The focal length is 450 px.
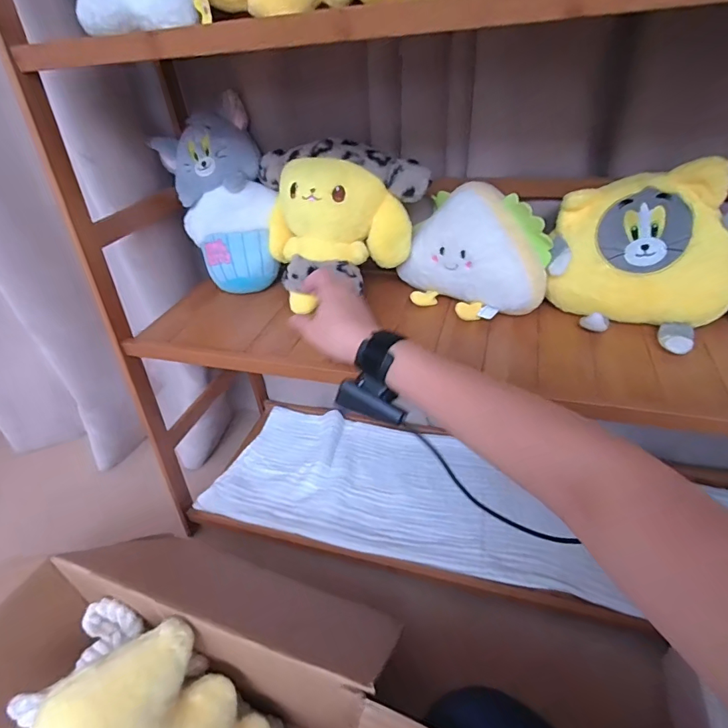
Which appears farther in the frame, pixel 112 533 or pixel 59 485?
pixel 59 485

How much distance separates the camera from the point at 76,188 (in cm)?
52.8

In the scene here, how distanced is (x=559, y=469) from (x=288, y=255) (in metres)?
0.47

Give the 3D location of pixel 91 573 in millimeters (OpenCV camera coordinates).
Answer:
(-305, 234, 500)

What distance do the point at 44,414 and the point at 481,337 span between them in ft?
3.27

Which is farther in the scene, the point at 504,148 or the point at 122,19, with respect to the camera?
the point at 504,148

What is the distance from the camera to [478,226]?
0.56 m

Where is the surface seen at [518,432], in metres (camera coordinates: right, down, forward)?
(0.116, 0.052, 0.336)

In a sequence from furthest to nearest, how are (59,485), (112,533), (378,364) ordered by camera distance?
(59,485) → (112,533) → (378,364)

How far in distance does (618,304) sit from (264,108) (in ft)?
1.80

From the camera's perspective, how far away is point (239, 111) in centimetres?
65.1

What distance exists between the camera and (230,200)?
25.23 inches

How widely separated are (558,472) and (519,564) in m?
0.43

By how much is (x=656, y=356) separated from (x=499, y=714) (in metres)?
0.41

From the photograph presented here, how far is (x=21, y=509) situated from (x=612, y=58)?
1272 mm

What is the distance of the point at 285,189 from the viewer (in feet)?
2.00

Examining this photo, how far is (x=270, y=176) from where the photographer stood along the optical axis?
2.126ft

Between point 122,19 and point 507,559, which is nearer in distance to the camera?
point 122,19

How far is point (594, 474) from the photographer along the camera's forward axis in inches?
11.81

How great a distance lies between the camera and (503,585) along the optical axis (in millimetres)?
656

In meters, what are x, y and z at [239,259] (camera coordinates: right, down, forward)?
(-0.185, -0.155, 0.664)

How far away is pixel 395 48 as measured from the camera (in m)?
0.56

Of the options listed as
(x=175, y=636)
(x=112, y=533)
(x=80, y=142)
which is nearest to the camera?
(x=175, y=636)
